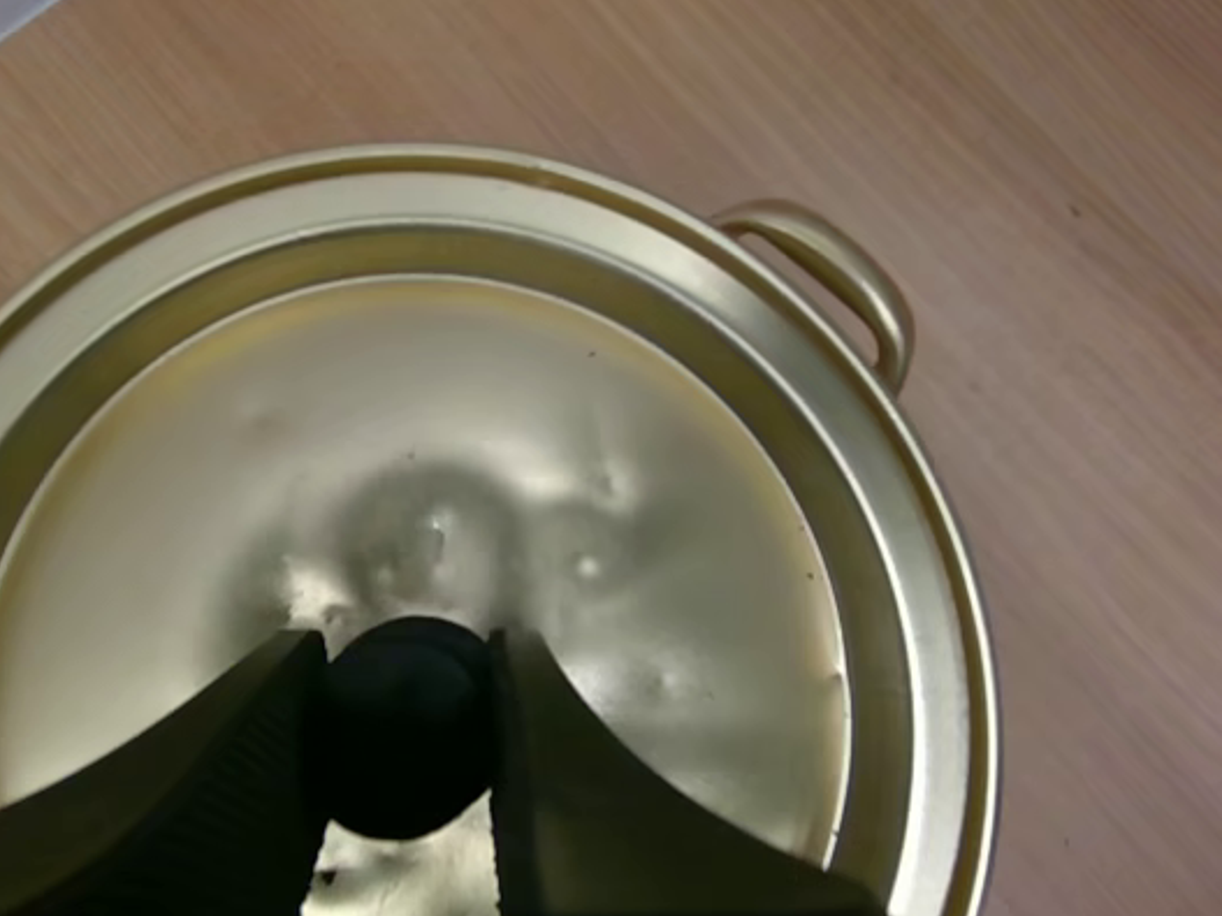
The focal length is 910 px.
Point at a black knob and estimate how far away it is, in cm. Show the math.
Location: (411, 724)
Edges: (395, 620), (412, 838)
Apparent span = √((412 − 395)² + (838 − 620)²) = 219 px
Physical span ≈ 2.7 cm
Distance from the camera = focal length × physical span / apparent span = 910 × 2.7 / 219 = 11.2 cm
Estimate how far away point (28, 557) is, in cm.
14.0
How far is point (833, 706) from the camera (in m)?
0.141
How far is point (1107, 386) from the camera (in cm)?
26.1
